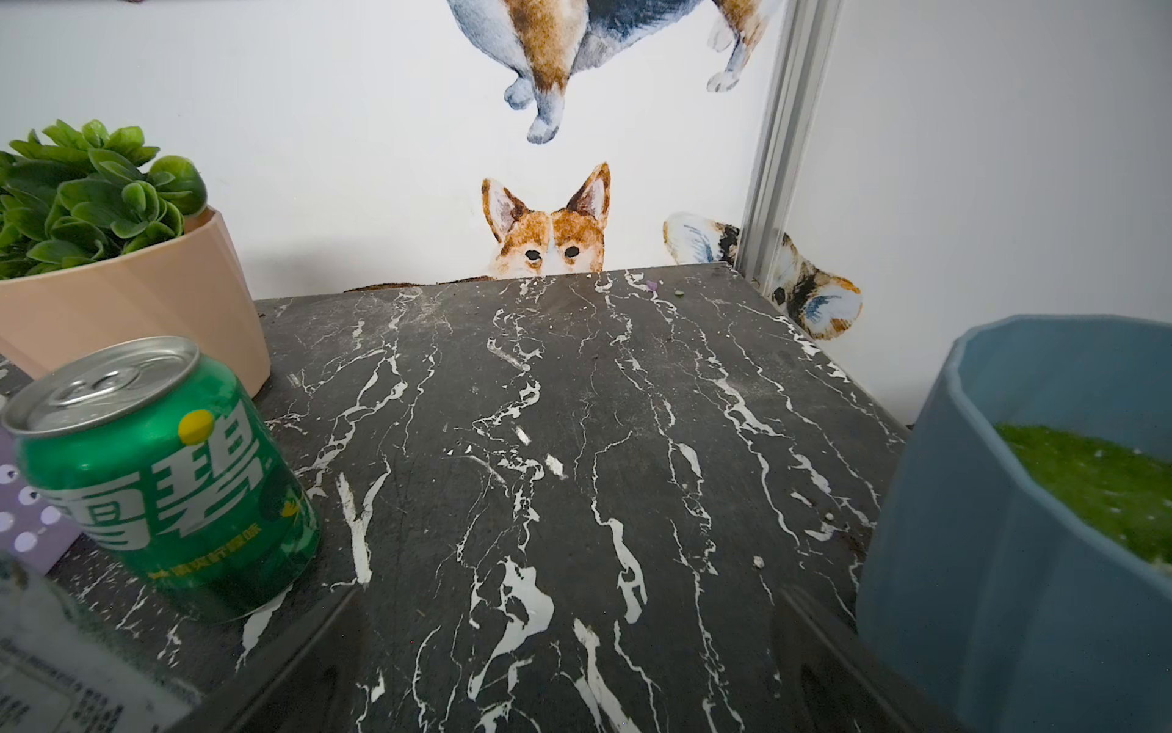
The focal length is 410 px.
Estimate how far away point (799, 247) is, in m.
0.450
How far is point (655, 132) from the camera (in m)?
0.441
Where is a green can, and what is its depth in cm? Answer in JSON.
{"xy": [148, 451], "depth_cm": 14.0}
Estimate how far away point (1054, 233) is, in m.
0.244
